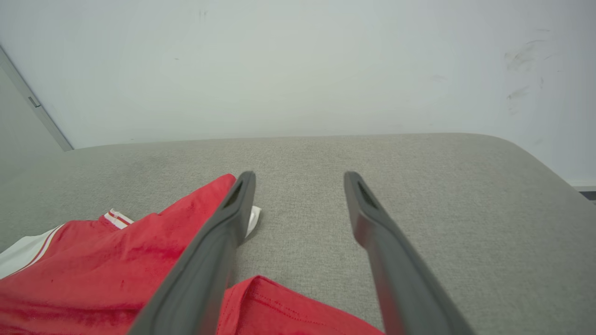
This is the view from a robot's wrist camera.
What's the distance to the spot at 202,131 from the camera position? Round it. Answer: 0.69 meters
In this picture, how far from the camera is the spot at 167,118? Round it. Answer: 0.68 meters
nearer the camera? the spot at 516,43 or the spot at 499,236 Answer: the spot at 499,236
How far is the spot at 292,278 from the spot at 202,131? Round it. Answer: 0.58 meters
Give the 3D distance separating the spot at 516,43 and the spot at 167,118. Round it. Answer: 0.90 meters
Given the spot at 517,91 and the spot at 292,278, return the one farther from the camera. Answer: the spot at 517,91
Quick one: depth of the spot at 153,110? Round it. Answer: 0.67 meters
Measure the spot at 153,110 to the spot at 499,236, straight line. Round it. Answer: 0.82 meters
